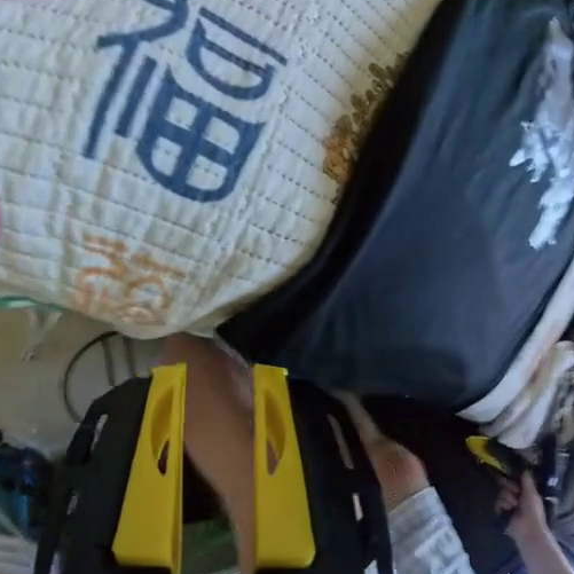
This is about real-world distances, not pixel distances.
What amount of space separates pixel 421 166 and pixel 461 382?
31.1cm

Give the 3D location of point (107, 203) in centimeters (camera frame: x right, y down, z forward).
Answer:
(-7.3, -3.9, 12.2)

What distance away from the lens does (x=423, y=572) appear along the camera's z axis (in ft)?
0.89

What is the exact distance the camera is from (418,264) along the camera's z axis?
0.763 ft

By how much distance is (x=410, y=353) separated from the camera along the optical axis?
29.2 centimetres

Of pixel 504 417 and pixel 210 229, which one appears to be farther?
pixel 504 417

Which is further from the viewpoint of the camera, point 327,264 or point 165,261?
point 327,264

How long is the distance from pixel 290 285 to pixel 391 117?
0.392 feet

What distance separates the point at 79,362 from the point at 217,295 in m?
0.61

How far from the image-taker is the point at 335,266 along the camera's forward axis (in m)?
0.20

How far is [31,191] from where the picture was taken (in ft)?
0.34

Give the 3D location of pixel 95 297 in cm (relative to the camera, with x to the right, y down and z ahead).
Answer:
(-10.1, 0.2, 15.2)

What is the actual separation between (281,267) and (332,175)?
5.9 cm

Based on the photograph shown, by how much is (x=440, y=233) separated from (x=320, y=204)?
106 mm

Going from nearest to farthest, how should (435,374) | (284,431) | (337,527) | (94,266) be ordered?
1. (337,527)
2. (284,431)
3. (94,266)
4. (435,374)

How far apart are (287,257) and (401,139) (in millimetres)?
99

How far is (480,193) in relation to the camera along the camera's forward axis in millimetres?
235

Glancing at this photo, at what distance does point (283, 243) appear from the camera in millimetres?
179

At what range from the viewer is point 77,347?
59.1cm

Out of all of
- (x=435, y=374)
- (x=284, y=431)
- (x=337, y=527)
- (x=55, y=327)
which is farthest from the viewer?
(x=55, y=327)

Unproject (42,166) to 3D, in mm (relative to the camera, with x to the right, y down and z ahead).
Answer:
(-91, -53, 100)

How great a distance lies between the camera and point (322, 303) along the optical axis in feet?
0.69

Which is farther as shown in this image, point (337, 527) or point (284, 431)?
point (284, 431)
